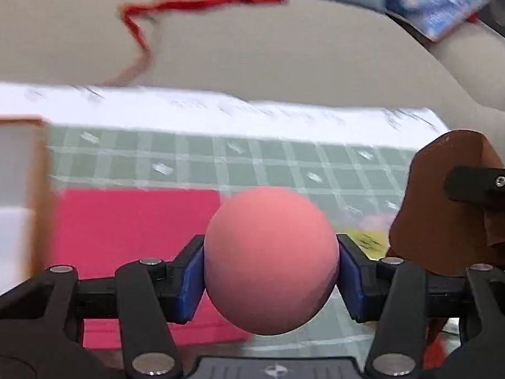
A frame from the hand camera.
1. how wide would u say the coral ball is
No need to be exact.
4 centimeters, roughly.
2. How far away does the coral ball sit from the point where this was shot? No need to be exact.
11 centimeters, roughly.
